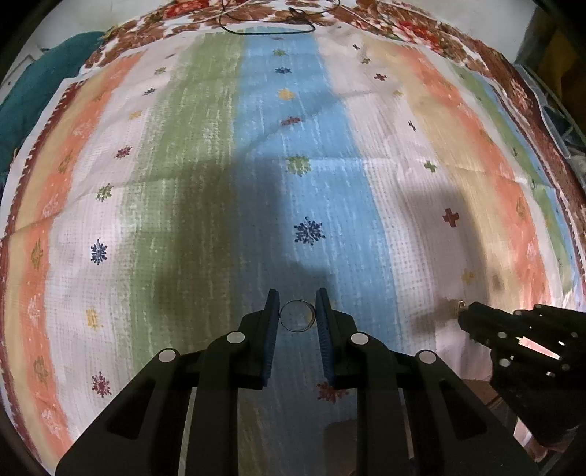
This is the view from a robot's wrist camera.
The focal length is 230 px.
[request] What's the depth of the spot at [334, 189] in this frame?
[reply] 18.0 cm
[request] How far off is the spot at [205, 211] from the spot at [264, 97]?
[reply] 14.9 cm
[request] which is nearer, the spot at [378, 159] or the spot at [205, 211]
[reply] the spot at [205, 211]
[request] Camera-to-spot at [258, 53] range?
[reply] 25.0 cm
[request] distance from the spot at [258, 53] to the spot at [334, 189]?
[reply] 26.8 cm
